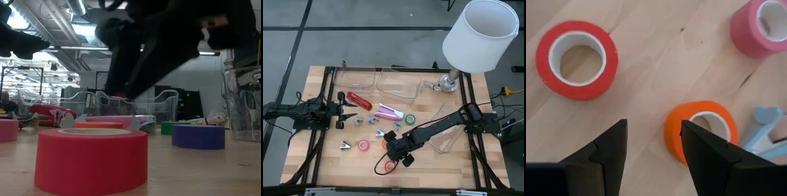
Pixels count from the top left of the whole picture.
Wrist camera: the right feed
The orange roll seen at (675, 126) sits 6 inches from the camera.
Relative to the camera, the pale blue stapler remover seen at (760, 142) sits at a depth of 7 inches.
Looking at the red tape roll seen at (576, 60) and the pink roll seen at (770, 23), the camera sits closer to the red tape roll.
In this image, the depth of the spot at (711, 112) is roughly 6 inches.
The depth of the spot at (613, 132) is 3 inches.
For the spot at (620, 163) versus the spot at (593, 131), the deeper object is the spot at (593, 131).
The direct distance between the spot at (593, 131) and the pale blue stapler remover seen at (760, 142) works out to 6 inches.
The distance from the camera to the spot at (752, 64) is 8 inches.
